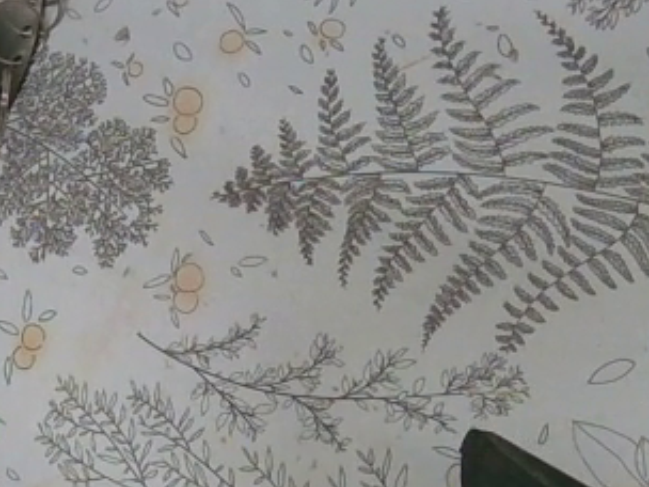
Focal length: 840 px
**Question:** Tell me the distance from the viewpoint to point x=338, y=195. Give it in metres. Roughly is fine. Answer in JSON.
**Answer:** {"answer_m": 0.26}

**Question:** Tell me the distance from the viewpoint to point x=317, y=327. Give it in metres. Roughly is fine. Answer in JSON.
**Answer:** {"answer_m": 0.26}

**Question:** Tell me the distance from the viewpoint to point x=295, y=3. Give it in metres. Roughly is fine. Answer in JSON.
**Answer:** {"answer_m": 0.28}

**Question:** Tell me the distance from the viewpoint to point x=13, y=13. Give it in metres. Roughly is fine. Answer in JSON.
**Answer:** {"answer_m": 0.31}

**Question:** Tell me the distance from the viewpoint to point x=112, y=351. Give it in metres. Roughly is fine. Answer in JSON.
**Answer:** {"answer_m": 0.27}

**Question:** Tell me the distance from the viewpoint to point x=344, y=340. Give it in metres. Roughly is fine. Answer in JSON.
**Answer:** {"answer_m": 0.25}

